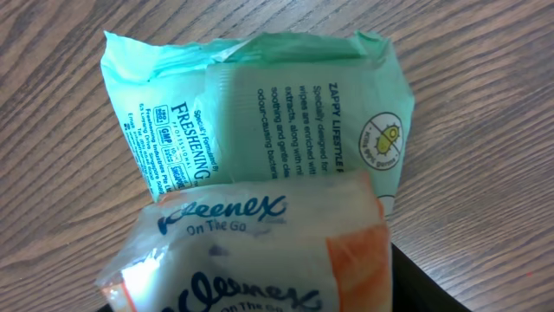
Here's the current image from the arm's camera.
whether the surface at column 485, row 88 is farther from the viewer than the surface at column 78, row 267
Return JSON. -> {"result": false}
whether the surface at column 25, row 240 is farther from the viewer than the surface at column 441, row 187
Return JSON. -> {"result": true}
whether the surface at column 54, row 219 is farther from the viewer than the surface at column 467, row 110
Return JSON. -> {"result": true}
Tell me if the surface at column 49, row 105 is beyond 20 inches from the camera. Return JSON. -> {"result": false}
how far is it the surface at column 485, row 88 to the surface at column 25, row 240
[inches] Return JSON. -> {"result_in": 13}
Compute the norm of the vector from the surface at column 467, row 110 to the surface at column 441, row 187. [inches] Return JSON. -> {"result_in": 2}
